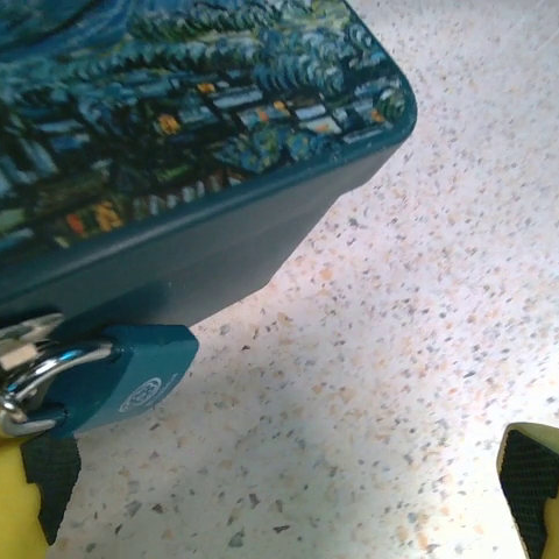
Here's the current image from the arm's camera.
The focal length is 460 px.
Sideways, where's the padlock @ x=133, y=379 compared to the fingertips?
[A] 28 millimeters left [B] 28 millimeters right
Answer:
[A]
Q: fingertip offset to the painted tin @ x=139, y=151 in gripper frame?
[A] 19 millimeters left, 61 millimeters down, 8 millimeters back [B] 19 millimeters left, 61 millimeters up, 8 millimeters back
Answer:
[B]
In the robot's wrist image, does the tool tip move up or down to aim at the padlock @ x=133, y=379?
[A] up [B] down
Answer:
[A]
